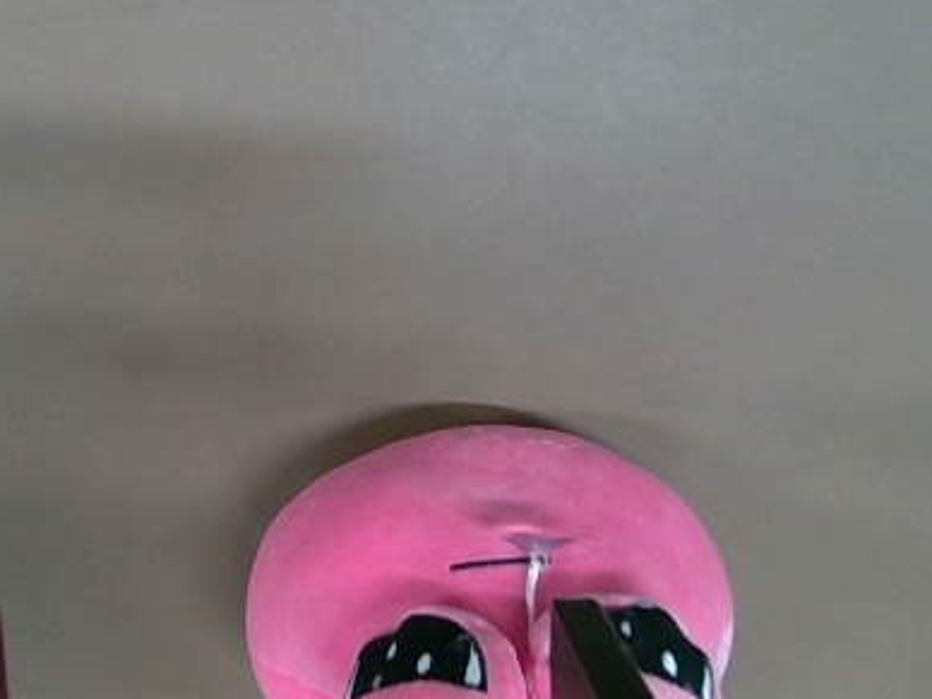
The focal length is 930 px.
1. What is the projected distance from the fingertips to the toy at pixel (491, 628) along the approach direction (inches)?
about 4.4in
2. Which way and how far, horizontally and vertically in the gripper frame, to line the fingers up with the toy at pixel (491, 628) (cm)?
right 5.8cm, down 6.0cm
